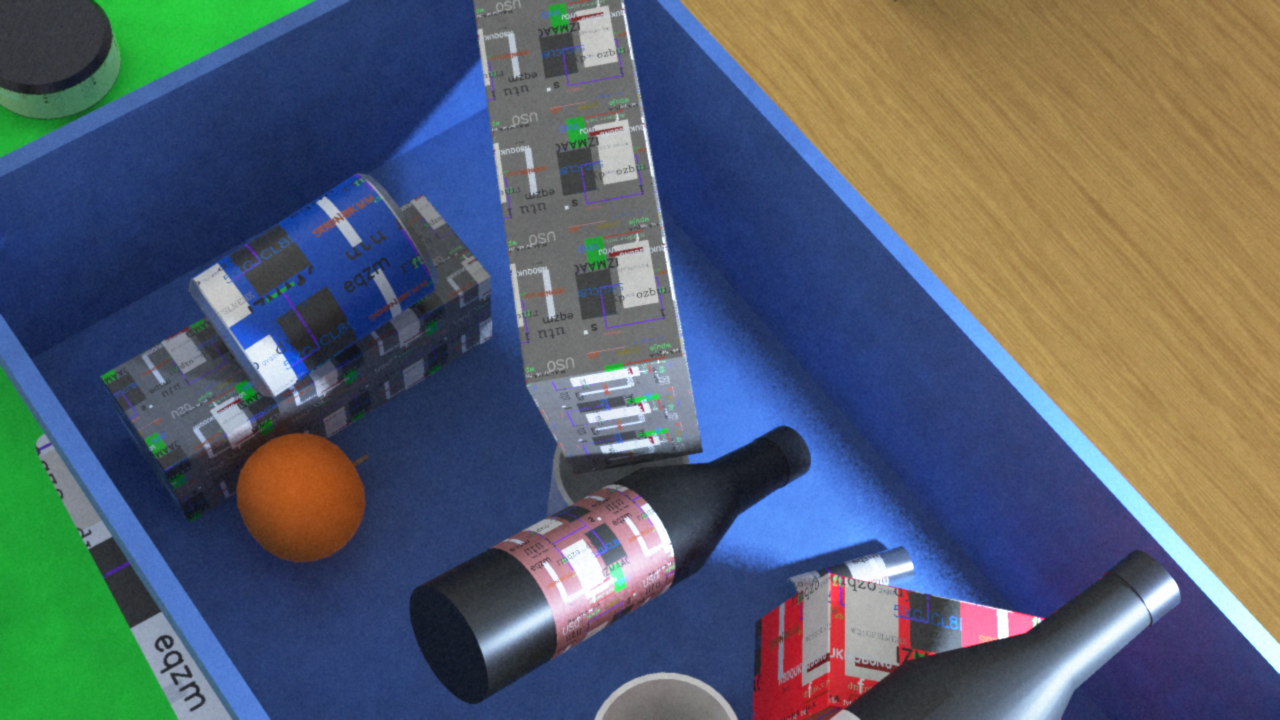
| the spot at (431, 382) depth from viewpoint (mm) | 915 |
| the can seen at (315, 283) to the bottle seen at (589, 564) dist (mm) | 201 |
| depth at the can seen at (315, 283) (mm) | 770 |
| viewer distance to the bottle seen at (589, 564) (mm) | 716 |
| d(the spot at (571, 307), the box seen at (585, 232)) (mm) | 36 |
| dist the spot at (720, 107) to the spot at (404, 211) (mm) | 191 |
